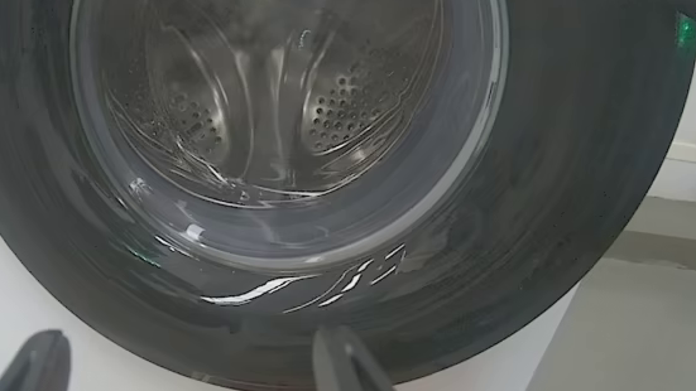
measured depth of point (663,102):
45.0 cm
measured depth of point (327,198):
55.4 cm
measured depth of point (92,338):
54.1 cm
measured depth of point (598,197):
48.2 cm
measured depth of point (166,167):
52.6 cm
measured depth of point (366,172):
54.8 cm
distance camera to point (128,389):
57.0 cm
